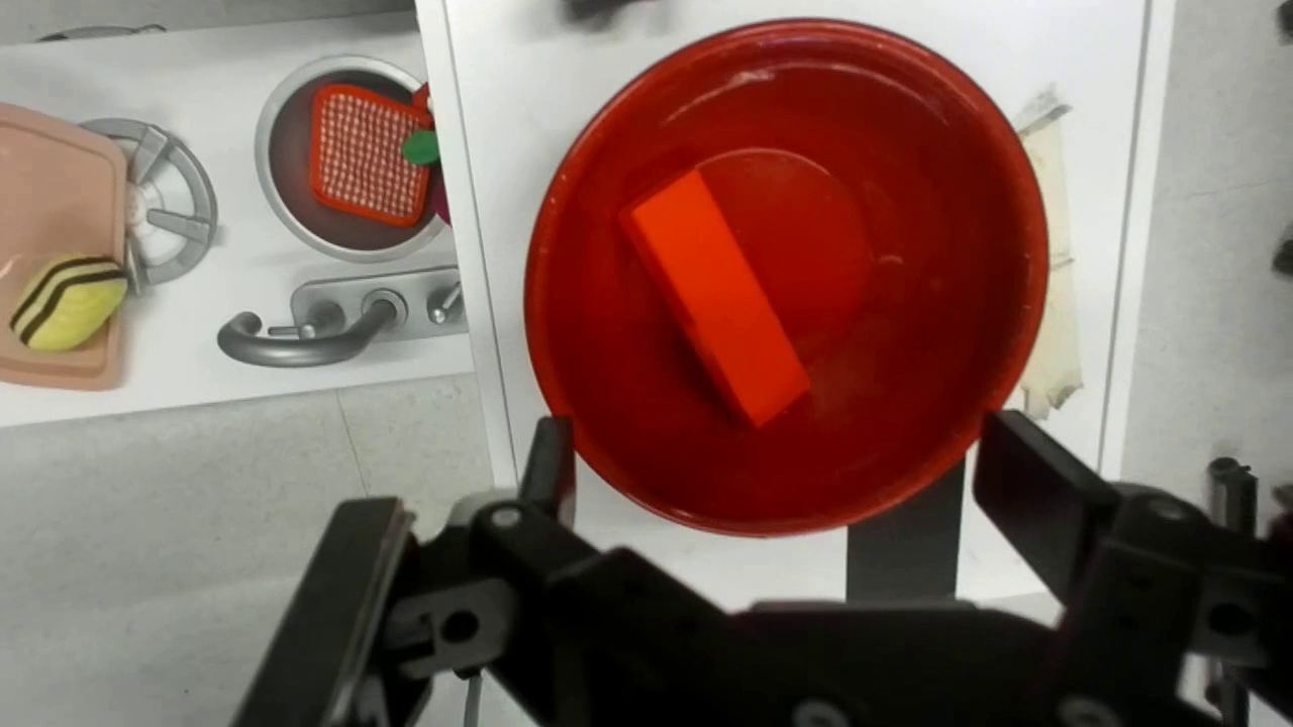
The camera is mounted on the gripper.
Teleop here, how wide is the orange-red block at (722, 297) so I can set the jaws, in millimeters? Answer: 29 mm.
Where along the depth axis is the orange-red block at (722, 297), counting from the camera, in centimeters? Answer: 24.2 cm.
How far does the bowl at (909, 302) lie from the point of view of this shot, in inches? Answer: 9.9 in.
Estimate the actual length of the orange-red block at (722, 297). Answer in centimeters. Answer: 8.5 cm.
